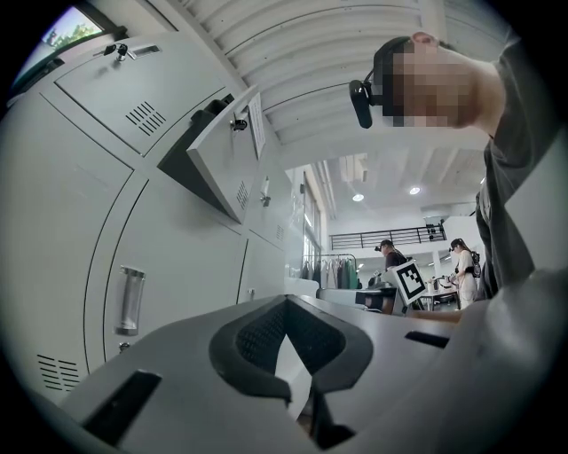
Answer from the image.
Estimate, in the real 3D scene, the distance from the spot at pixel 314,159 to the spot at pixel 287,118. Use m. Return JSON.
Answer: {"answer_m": 0.59}
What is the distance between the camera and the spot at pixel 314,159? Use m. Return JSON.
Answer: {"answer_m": 1.51}
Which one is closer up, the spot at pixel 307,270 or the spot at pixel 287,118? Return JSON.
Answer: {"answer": "spot at pixel 287,118"}
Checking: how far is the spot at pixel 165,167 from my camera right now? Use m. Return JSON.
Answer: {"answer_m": 0.19}
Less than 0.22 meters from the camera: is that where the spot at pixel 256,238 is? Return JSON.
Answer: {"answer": false}
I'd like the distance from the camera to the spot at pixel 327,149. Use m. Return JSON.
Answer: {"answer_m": 1.40}
